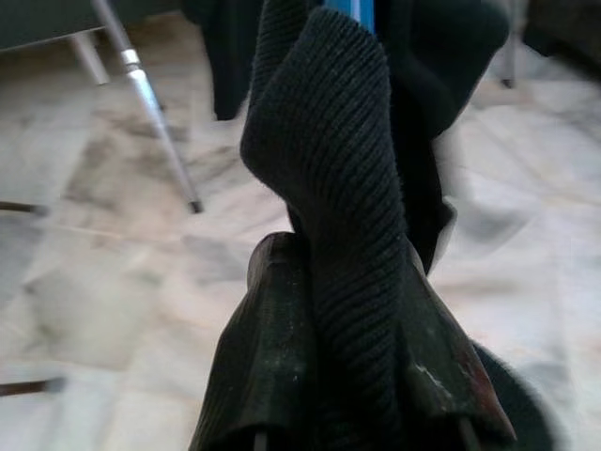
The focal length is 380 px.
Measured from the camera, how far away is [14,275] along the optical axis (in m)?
0.835

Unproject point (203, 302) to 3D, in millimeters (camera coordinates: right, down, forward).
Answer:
(-221, 163, 807)

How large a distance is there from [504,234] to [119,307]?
0.891 m

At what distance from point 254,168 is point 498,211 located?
39.04 inches

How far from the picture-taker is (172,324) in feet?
2.577

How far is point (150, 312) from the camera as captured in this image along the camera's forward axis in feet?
2.615

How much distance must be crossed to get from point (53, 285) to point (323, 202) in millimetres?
958

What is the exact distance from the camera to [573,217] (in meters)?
0.930

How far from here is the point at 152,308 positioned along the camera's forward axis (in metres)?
0.800

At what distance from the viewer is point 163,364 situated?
75.2 centimetres

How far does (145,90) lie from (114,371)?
0.564 m

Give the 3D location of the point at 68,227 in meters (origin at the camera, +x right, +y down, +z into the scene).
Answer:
(-0.571, 0.004, 0.897)

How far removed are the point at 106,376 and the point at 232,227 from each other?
0.399 meters

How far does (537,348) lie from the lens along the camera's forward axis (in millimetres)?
777

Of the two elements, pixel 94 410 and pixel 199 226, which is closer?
pixel 94 410

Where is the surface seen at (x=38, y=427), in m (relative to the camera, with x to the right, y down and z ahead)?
(-0.503, 0.378, 0.705)

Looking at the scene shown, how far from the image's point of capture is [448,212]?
0.391 feet

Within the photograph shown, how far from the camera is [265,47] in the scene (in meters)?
0.079

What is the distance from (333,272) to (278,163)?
0.021 m

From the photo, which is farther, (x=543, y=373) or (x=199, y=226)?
(x=199, y=226)
